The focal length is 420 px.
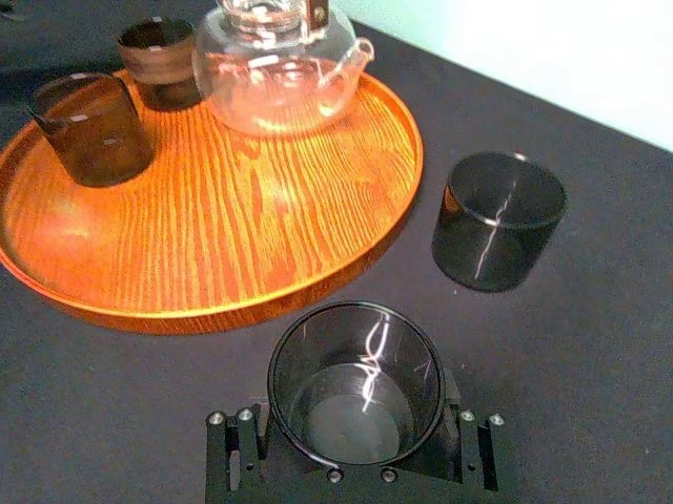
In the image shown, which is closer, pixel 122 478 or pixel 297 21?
pixel 122 478

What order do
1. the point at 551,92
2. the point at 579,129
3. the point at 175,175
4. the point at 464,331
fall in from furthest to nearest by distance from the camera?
the point at 551,92 → the point at 579,129 → the point at 175,175 → the point at 464,331

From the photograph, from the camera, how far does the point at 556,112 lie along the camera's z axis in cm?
38.7

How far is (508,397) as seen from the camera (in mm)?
213

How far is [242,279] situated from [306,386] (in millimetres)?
95

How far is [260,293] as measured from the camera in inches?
9.91

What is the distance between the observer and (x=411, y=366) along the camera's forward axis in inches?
7.16

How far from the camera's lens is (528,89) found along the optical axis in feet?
1.38

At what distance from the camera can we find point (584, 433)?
20.1 cm

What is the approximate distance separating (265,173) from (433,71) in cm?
23.6

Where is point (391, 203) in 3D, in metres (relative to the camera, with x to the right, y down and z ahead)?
(0.038, -0.040, 0.302)

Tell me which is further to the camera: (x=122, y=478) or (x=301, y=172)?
(x=301, y=172)

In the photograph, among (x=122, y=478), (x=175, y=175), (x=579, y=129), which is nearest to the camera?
(x=122, y=478)

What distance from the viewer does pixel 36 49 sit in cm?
48.9

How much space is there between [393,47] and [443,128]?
172 millimetres

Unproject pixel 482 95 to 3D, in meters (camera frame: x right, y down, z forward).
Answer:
(0.142, -0.163, 0.409)

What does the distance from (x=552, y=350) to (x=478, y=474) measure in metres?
0.12

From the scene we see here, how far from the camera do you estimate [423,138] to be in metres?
0.36

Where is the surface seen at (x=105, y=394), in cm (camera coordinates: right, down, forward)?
(-12.3, 7.2, 21.6)

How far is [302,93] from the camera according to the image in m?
0.32

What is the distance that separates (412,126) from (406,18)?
22.4 centimetres

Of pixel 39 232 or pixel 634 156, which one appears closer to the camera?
pixel 39 232

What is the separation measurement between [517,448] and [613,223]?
0.615ft
